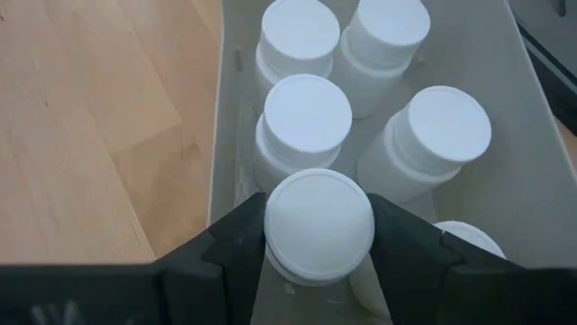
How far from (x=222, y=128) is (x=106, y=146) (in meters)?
0.09

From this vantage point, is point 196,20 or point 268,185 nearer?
point 268,185

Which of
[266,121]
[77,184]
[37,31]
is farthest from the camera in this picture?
[37,31]

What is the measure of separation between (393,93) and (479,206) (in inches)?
3.90

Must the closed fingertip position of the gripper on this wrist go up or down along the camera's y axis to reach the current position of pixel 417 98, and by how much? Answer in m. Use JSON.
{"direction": "up", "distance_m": 0.046}

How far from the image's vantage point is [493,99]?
144 millimetres

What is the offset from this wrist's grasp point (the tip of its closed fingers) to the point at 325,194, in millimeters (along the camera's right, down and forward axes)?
(2, -8, -10)

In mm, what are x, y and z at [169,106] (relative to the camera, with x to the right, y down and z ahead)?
(-78, -37, 193)

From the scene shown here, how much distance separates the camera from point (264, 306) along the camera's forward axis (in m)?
0.16

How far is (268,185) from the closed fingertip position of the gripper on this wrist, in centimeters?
5.2

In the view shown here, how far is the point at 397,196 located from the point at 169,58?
0.584ft

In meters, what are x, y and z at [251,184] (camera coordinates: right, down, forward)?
(-0.021, 0.013, 0.177)

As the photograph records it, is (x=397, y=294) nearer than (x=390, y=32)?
Yes

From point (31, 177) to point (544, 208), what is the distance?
25.8 centimetres

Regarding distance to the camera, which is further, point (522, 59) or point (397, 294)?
point (522, 59)

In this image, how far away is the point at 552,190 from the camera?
11.6cm

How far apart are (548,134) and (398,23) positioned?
81 millimetres

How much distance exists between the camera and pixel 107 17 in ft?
0.70

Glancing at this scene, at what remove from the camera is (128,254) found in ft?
0.52

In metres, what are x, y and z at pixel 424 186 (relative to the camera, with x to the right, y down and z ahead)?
(0.068, 0.012, 0.145)

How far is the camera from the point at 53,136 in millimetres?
178

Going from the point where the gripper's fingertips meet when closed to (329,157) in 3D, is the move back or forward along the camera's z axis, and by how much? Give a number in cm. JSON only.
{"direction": "forward", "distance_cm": 2.0}

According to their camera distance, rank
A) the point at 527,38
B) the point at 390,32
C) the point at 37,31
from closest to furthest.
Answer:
the point at 390,32 → the point at 37,31 → the point at 527,38

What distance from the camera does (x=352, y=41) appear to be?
0.516ft

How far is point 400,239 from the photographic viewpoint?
0.08 metres

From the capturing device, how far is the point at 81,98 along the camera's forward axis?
18.9 centimetres

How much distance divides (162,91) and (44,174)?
0.08 metres
